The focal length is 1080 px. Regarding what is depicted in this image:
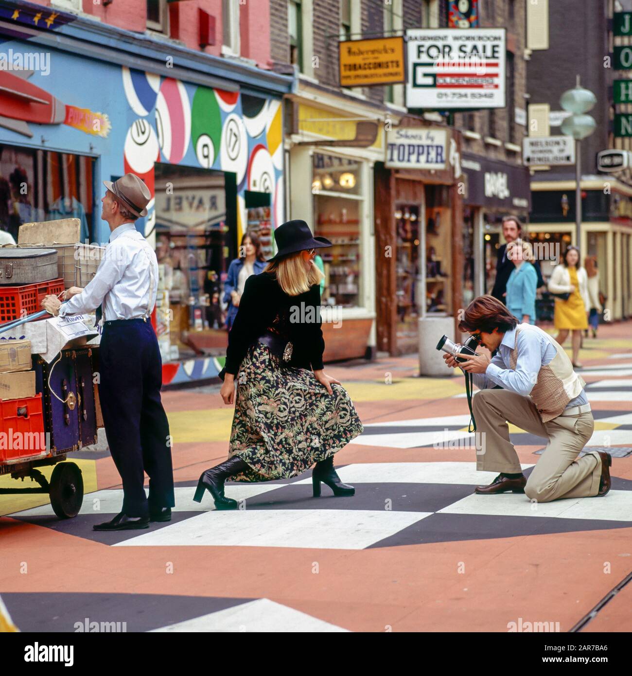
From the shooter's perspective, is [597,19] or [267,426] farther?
[597,19]

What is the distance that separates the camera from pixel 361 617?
4.41 meters

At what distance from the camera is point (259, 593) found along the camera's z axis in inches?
190

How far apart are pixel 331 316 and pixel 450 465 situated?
964 centimetres

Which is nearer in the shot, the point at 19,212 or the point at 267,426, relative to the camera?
the point at 267,426

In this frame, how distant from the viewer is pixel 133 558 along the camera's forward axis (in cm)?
556

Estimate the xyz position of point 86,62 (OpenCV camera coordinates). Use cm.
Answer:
(-257, -309, 1209)

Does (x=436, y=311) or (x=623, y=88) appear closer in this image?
(x=436, y=311)

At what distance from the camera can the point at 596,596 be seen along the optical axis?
4.58 m

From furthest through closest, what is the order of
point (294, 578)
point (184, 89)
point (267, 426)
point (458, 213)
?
point (458, 213) → point (184, 89) → point (267, 426) → point (294, 578)

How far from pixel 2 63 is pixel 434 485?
21.3ft

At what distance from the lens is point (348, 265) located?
1873cm

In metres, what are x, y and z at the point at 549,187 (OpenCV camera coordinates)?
(7.90, -5.07, 36.50)

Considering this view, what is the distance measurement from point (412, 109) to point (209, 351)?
772 cm

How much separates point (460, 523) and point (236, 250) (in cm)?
981

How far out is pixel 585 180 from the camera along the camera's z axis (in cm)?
3653

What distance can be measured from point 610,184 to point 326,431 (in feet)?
106

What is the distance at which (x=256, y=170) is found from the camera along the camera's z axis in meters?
15.8

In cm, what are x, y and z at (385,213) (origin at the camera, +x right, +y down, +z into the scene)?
(125, -224, 1948)

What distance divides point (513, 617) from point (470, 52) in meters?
16.0

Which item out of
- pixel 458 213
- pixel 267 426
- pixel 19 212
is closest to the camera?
pixel 267 426

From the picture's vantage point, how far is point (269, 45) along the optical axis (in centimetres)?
1617

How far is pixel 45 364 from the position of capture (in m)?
6.22
